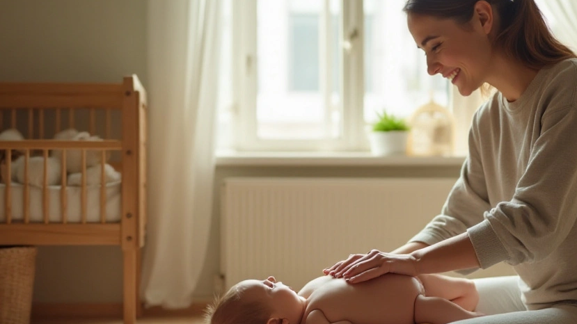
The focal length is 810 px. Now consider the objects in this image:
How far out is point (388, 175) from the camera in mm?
3117

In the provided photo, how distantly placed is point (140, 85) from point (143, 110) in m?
0.09

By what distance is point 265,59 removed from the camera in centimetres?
326

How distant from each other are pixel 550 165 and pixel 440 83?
6.02 feet

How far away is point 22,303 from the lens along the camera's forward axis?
2.56 metres

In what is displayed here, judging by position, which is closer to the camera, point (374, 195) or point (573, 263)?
point (573, 263)

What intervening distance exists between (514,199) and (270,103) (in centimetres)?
187

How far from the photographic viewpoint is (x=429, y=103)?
3.16m

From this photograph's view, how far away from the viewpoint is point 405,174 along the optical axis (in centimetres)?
312

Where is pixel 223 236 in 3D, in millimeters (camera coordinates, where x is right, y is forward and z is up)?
(-240, 2985, -276)

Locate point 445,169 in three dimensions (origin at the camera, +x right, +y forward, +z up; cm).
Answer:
(61, 311, -3)

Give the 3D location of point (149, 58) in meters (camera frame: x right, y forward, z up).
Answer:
(-0.50, 2.98, 0.38)

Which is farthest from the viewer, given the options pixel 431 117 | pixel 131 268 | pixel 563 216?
pixel 431 117

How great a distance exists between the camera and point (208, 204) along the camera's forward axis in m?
2.97

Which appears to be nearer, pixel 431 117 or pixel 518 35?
pixel 518 35

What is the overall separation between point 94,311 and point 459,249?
188 centimetres

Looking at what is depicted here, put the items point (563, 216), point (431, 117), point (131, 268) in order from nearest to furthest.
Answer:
point (563, 216) < point (131, 268) < point (431, 117)

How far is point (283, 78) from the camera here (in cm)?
327

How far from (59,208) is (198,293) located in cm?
71

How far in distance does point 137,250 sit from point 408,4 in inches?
61.4

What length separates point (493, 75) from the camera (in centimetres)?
168

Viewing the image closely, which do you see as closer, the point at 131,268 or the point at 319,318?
the point at 319,318

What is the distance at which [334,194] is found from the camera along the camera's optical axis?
298 cm
